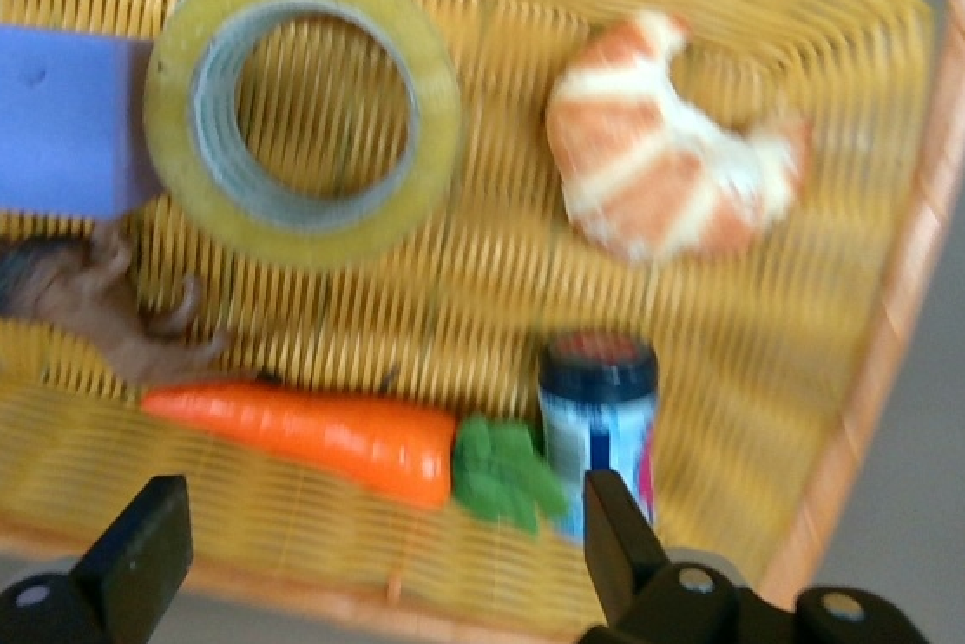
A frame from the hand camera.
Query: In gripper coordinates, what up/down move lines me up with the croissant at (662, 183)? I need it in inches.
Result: up 2.7
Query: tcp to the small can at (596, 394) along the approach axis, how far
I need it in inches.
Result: 3.8
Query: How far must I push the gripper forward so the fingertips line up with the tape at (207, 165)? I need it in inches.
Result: 3.5
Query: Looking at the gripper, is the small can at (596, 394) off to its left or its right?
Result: right
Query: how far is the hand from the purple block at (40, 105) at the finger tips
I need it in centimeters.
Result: 17.2
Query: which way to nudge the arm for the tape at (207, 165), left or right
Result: left
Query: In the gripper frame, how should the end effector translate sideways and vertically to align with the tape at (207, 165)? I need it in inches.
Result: left 2.7, then up 3.0
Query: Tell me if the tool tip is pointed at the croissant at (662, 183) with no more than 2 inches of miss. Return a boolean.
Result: false
